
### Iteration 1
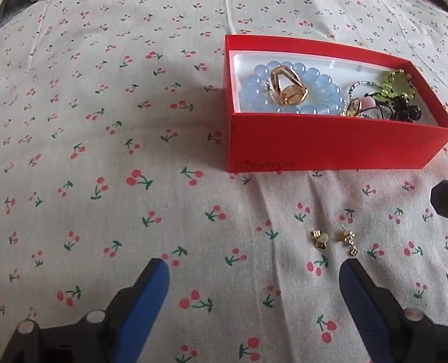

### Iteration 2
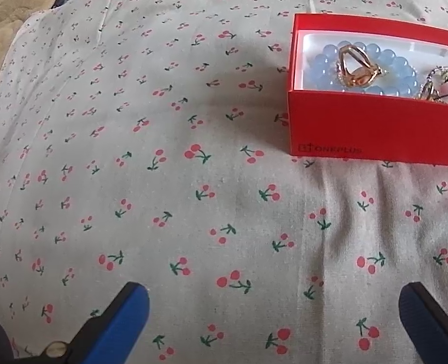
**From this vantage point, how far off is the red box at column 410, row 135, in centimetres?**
It's 14.7 cm away.

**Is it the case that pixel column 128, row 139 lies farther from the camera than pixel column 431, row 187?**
yes

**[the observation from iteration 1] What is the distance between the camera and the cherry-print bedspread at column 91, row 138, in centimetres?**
I'd say 18.9 cm.

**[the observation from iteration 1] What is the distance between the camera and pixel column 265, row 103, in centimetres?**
Approximately 16.1 cm.

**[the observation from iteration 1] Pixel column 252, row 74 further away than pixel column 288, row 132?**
yes

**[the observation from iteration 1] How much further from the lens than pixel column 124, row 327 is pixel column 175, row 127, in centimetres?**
It's 12.6 cm deeper.

